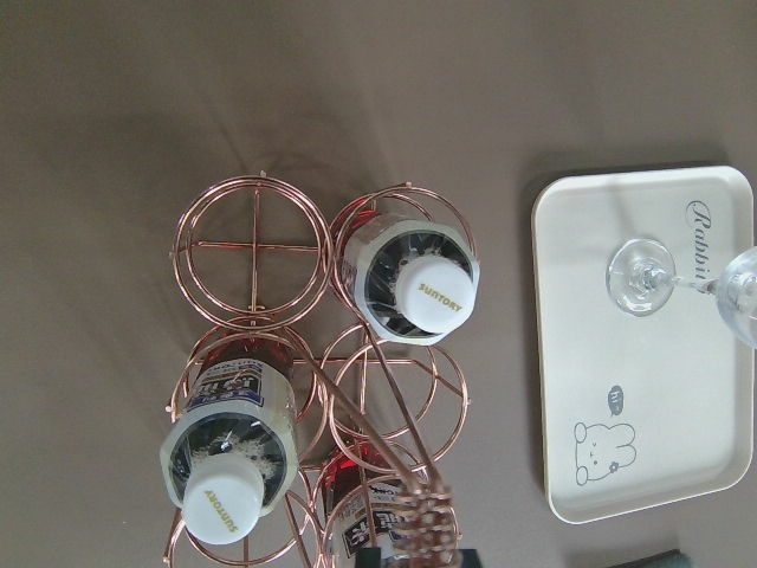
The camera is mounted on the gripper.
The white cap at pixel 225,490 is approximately 1.2 inches in width.
